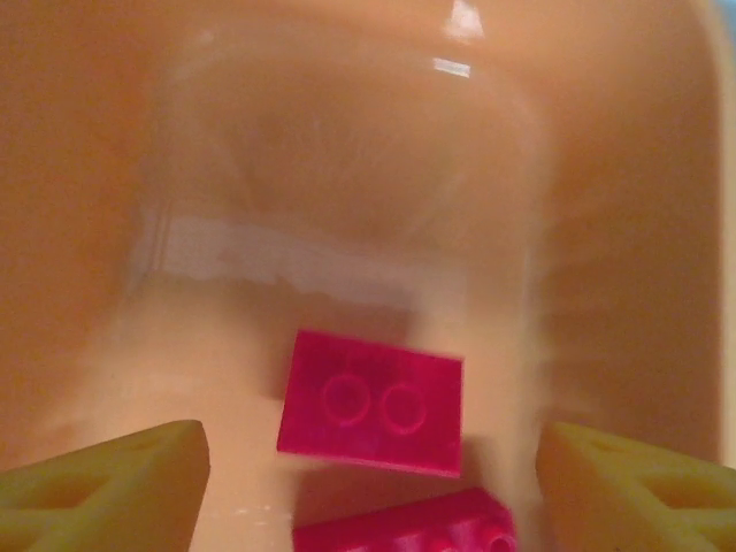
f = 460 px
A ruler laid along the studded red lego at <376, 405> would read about 0.048 meters.
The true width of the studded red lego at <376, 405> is 0.031 meters.
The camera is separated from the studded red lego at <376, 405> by 0.121 meters.
